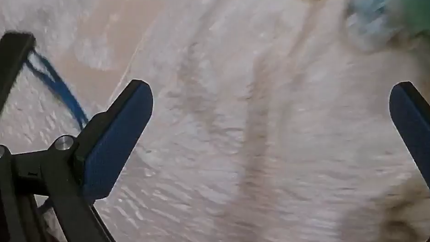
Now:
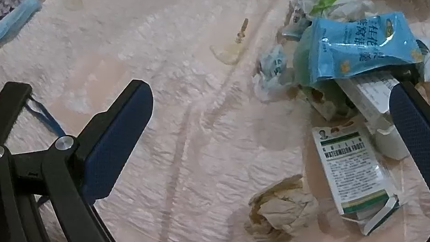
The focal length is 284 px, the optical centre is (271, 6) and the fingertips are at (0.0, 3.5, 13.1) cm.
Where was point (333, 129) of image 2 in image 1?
out of view
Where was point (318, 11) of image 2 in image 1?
out of view
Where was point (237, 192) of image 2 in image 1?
[347, 184]
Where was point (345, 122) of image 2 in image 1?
out of view
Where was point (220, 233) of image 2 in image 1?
out of view
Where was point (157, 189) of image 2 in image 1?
[224, 187]
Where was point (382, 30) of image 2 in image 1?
out of view
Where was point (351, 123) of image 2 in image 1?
out of view
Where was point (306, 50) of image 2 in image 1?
out of view
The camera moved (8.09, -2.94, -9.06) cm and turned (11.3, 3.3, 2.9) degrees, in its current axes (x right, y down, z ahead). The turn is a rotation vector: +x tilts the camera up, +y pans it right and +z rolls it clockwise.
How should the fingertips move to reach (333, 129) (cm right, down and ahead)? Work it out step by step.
Match in image 1: out of view, so can't triangulate
Estimated depth ≈ 26.5 cm
Right of the camera ≈ 6.3 cm
Down from the camera ≈ 12.6 cm
From the fingertips = (right, down, depth) - fingertips = (6.3, 12.6, 26.5) - (0.0, 3.5, 13.1) = (6.3, 9.1, 13.4) cm
Between the fingers? no
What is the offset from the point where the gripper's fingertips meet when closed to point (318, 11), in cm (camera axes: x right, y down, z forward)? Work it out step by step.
Match in image 1: out of view, so can't triangulate
Estimated depth ≈ 38.4 cm
Right of the camera = (x - centre x) * depth / focal length = (318 - 271) * 38.4 / 284 = 6.4 cm
Down from the camera = (y - centre y) * depth / focal length = (11 - 6) * 38.4 / 284 = 0.7 cm
From the fingertips = (right, down, depth) - fingertips = (6.4, 0.7, 38.4) - (0.0, 3.5, 13.1) = (6.4, -2.8, 25.3) cm
Between the fingers? no
